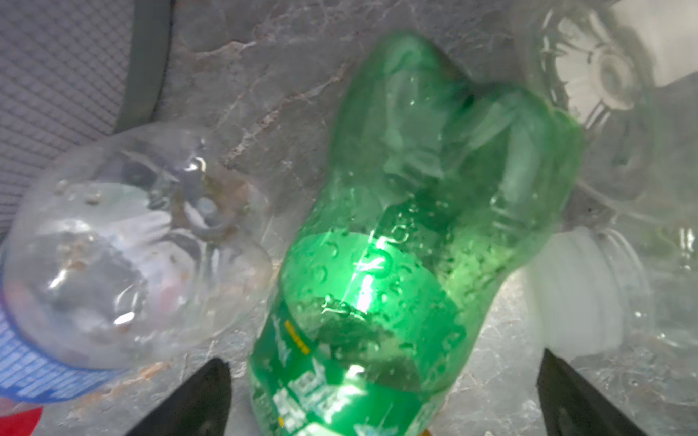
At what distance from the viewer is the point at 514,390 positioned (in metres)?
0.15

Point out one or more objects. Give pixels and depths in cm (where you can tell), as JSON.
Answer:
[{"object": "small blue-labelled bottle", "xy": [104, 247], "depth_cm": 9.5}, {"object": "green bottle", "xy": [419, 205]}]

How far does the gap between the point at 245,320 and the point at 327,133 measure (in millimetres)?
92

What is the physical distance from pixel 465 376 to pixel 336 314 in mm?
99

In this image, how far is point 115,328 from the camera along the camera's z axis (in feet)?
0.33

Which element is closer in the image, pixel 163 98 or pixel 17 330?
pixel 17 330

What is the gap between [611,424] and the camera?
0.215ft

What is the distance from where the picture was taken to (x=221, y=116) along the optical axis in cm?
13.3

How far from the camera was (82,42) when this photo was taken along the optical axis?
99 mm

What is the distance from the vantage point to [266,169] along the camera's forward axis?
13.7 centimetres

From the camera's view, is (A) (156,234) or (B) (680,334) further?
(B) (680,334)

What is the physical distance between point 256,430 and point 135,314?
4.76 inches

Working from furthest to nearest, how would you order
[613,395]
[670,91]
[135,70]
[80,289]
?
1. [613,395]
2. [135,70]
3. [80,289]
4. [670,91]

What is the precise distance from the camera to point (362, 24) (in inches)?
4.31

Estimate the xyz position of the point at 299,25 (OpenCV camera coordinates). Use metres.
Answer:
(-0.017, -0.063, 0.114)

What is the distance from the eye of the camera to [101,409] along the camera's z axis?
212mm

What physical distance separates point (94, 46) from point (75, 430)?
0.21 metres

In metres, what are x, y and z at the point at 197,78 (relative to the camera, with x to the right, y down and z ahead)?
(-0.056, -0.049, 0.130)
